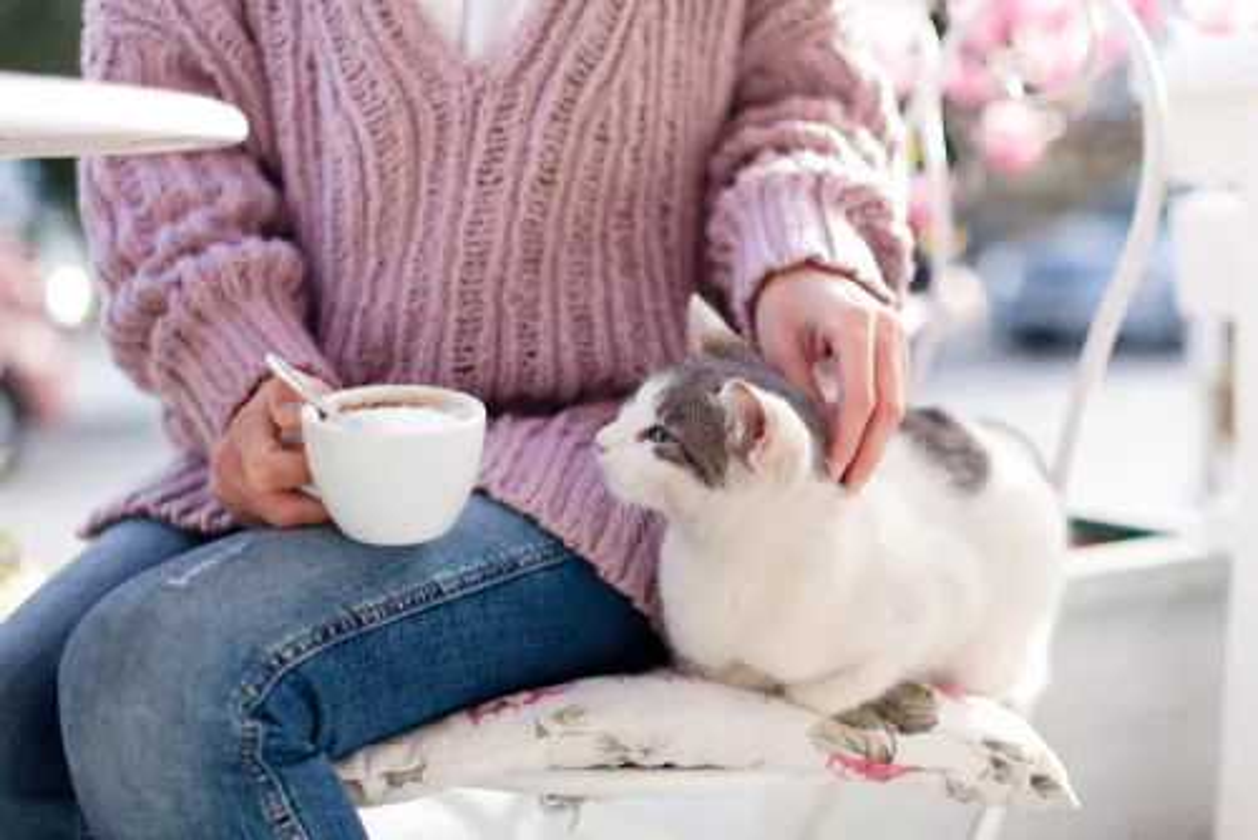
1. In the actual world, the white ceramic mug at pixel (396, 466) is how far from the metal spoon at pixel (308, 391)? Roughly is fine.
Approx. 0.07 meters
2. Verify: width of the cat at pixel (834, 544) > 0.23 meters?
No
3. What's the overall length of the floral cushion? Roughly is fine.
Approx. 0.38 meters
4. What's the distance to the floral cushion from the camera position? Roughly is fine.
Approx. 1.17 meters
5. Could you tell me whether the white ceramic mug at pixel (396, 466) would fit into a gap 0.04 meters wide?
No
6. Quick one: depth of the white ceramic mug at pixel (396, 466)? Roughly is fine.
Approx. 1.07 meters
